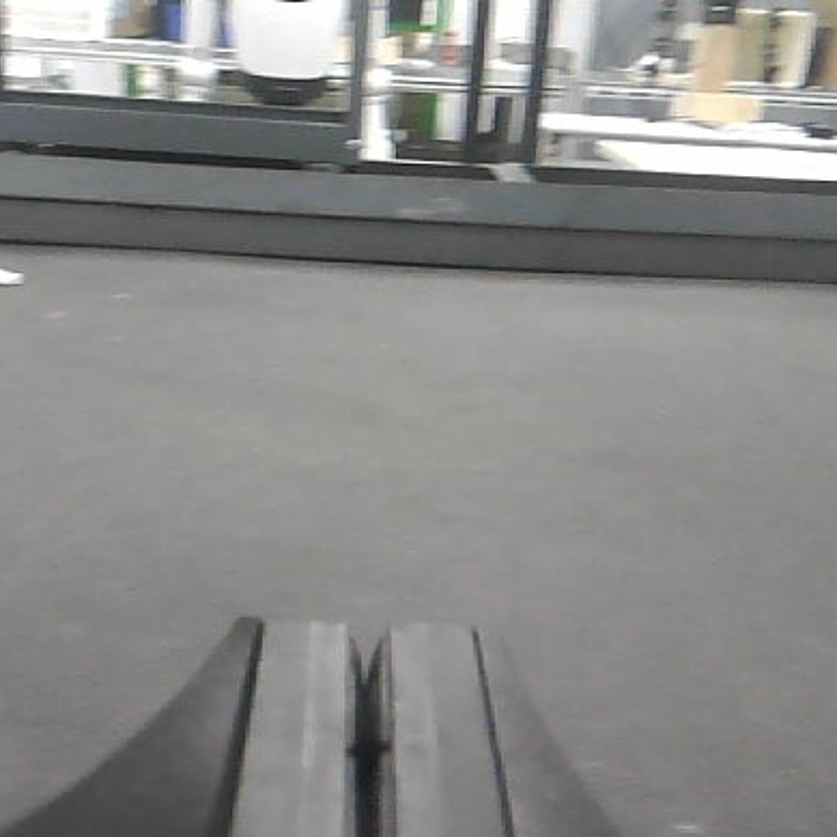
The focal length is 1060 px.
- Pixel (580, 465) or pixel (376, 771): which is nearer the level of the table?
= pixel (580, 465)
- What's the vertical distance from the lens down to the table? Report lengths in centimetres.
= 21.2
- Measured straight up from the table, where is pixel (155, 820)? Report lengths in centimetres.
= 15.6
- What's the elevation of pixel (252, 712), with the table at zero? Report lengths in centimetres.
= 15.1
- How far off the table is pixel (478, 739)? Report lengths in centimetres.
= 15.1
